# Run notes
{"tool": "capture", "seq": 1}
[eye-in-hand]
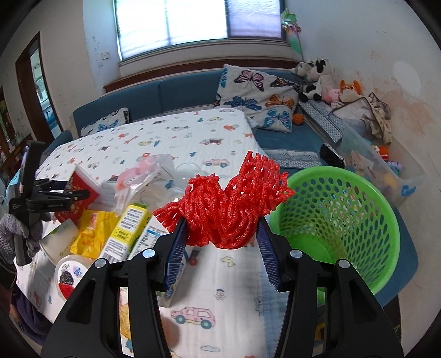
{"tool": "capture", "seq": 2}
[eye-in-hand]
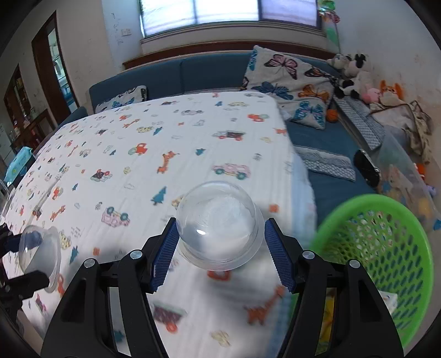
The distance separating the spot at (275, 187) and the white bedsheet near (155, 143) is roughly 230 millimetres.
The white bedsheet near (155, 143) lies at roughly 301 millimetres from the camera.
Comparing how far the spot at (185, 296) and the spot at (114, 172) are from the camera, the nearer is the spot at (185, 296).
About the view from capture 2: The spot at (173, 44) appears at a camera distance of 1394 millimetres.
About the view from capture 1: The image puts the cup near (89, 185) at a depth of 246 millimetres.
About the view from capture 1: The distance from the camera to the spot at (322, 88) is 901 millimetres.
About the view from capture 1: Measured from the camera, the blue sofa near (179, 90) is 1163 millimetres away.
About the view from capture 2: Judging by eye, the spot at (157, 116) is 386 millimetres from the camera.
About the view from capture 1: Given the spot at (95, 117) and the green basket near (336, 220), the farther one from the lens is the spot at (95, 117).
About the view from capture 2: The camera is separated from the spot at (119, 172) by 256 millimetres.
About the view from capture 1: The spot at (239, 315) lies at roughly 149 millimetres from the camera.
